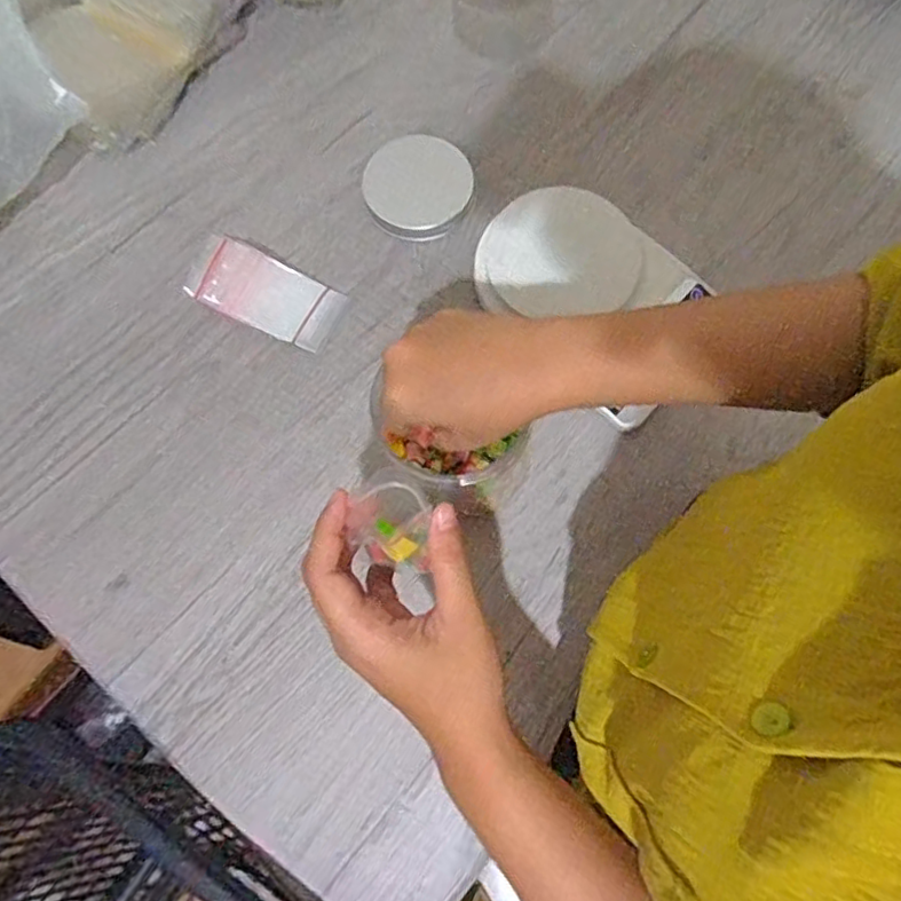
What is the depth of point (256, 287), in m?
0.50
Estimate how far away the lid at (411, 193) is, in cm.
54.3
